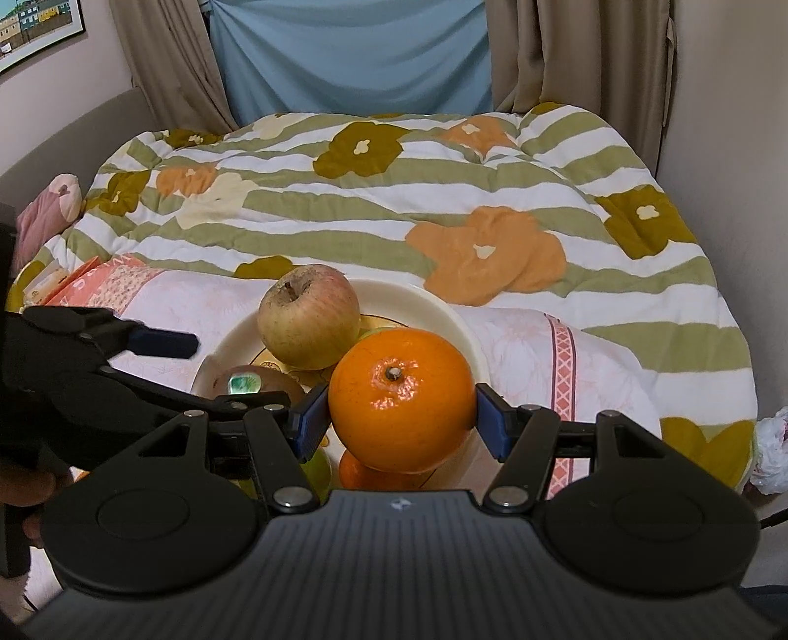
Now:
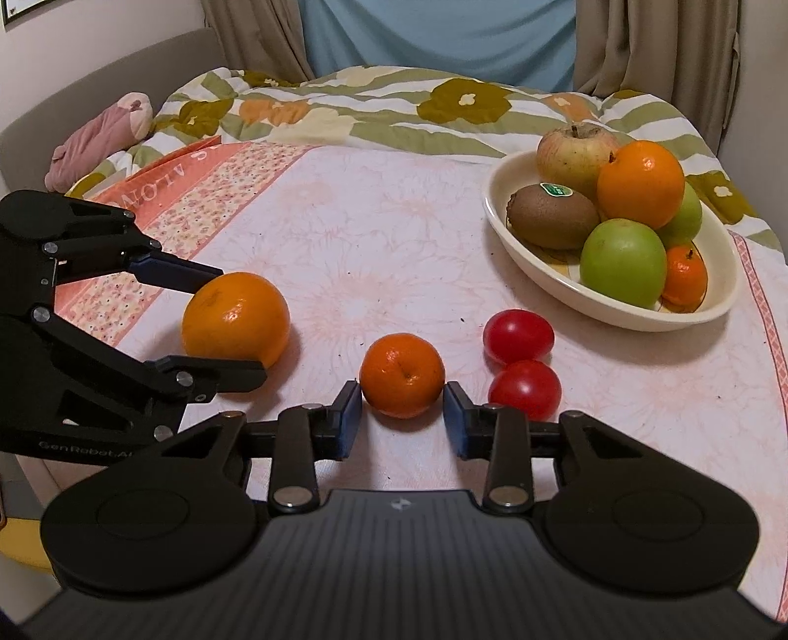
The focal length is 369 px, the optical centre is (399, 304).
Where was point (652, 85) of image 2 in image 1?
[575, 90]
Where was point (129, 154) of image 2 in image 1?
[63, 238]
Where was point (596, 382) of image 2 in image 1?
hidden
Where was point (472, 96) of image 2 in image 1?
[366, 143]
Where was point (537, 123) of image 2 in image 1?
[426, 168]
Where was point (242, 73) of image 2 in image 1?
[166, 133]
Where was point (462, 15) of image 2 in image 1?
[373, 43]
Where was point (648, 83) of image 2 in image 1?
[569, 91]
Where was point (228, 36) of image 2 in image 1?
[155, 94]
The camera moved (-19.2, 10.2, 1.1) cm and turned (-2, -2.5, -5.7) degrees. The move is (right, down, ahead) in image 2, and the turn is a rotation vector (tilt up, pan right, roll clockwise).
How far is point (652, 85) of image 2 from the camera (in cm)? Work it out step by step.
Same point in image 1: (575, 90)
Lens distortion: too large to triangulate
Estimated depth ≈ 82.1 cm
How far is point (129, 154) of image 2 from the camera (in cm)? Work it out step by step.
Same point in image 1: (63, 238)
Lens distortion: too large to triangulate
Estimated depth ≈ 77.0 cm
